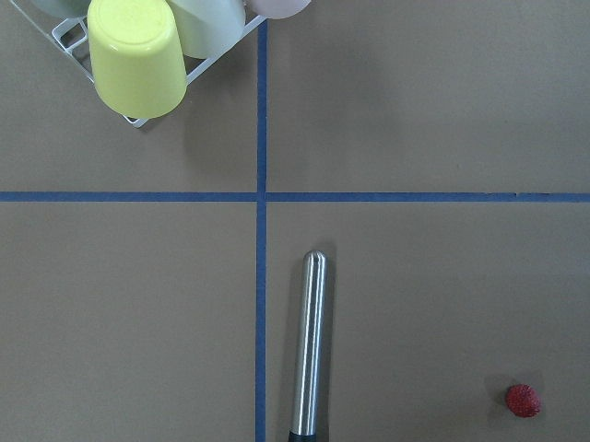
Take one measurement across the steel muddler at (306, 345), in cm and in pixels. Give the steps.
True span: about 2.4 cm
Endpoints: (298, 345), (323, 347)
Span in the image = sqrt((323 - 298)^2 + (347 - 345)^2) = 25 px
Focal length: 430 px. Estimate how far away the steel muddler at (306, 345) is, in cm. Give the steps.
Depth = focal length * true span / span in the image = 430 * 2.4 / 25 = 41.3 cm
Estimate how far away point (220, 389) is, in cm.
42.3
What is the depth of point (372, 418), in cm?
42.5
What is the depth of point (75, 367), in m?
0.42
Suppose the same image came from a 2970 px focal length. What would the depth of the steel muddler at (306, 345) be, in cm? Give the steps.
Depth = focal length * true span / span in the image = 2970 * 2.4 / 25 = 285.1 cm
